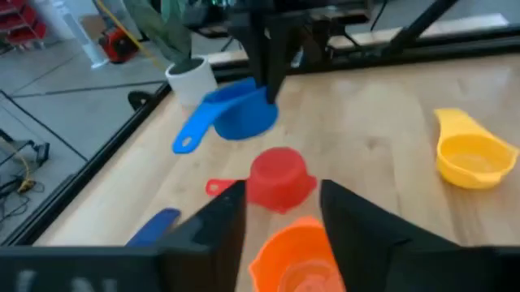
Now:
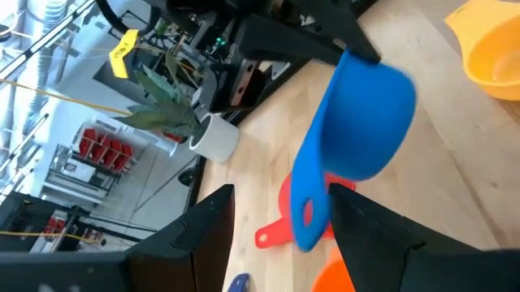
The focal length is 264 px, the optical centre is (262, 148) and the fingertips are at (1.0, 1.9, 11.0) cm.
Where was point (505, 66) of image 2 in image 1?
[456, 158]
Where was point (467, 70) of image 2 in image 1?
[439, 147]
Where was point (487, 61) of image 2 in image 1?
[451, 149]
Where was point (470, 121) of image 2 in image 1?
[418, 181]
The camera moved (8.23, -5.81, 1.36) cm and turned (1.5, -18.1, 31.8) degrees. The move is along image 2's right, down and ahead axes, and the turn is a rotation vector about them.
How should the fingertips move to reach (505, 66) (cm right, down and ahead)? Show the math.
Match in image 1: (456, 158)
Lens distortion: small
Without the rotation = (456, 158) rotated by (-1.5, 18.1, -31.8) degrees = (589, 0)
Shift in x = 589 - 505 = 84 px
Pixels from centre = 589 - 262 = 327 px
Depth = (focal length * move right - pixels from centre * move ahead) / shift = (264 * 8.23 - 327 * 1.36) / 84 = (2172.72 - 444.72) / 84 = 1728 / 84 = 20.6 cm
Right of the camera ≈ 19.2 cm
Down from the camera ≈ -6.5 cm
Offset = (right, down, depth) - fingertips = (19.2, -6.5, 20.6) - (1.0, 1.9, 11.0) = (18.2, -8.4, 9.6) cm
Between the fingers? no
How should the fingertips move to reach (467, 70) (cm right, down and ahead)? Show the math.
Match in image 1: (439, 147)
Lens distortion: small
Without the rotation = (439, 147) rotated by (-1.5, 18.1, -31.8) degrees = (554, 4)
Shift in x = 554 - 467 = 87 px
Pixels from centre = 554 - 262 = 292 px
Depth = (focal length * move right - pixels from centre * move ahead) / shift = (264 * 8.23 - 292 * 1.36) / 87 = (2172.72 - 397.12) / 87 = 1775.6 / 87 = 20.4 cm
Right of the camera ≈ 16.1 cm
Down from the camera ≈ -6.1 cm
Offset = (right, down, depth) - fingertips = (16.1, -6.1, 20.4) - (1.0, 1.9, 11.0) = (15.1, -8.0, 9.4) cm
Between the fingers? no
